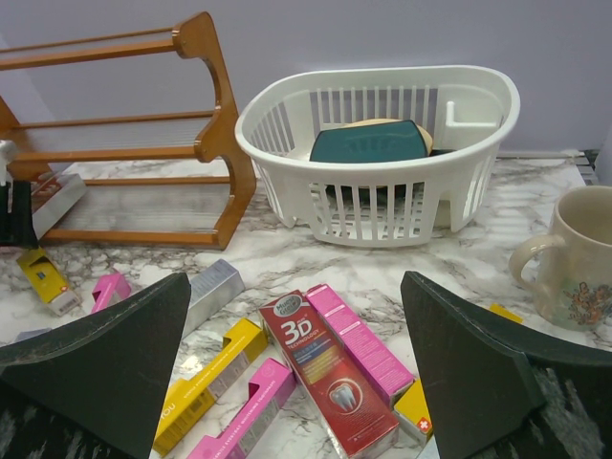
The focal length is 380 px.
camera depth of the spot at pixel column 106, row 145 (millimeters): 617
distance camera to the spot at pixel column 537, row 169 (millimeters): 644
true distance the spot at pixel column 80, row 65 to the spot at pixel column 537, row 169 (millimeters): 948
the spot at pixel column 385, row 117 camera depth (millimeters): 707
distance camera to the spot at pixel column 80, row 65 (millimeters): 813
camera-to-spot at pixel column 535, row 356 distance (millimeters): 66
